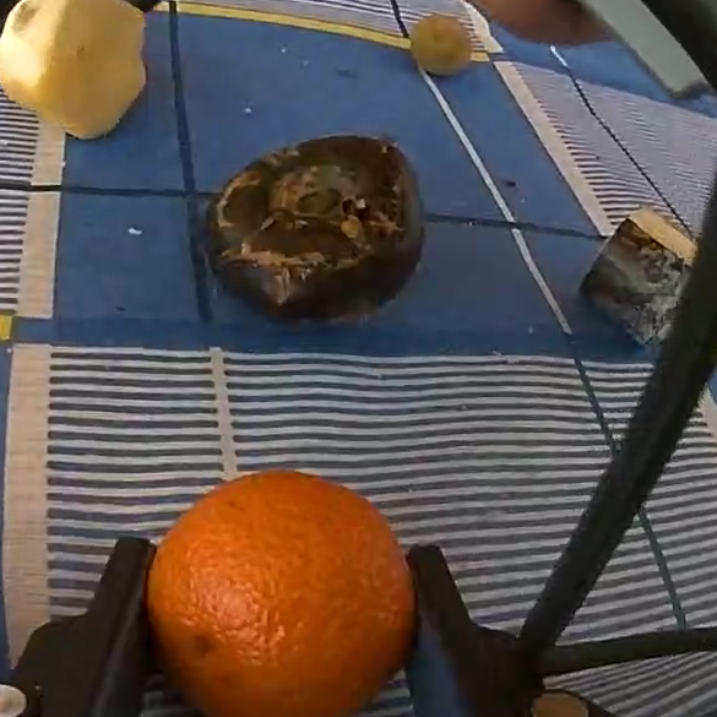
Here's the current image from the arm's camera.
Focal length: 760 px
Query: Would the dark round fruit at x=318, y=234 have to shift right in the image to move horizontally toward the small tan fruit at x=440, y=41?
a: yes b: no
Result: a
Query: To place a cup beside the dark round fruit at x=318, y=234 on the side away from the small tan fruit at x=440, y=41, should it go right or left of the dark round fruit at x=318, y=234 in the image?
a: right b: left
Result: b
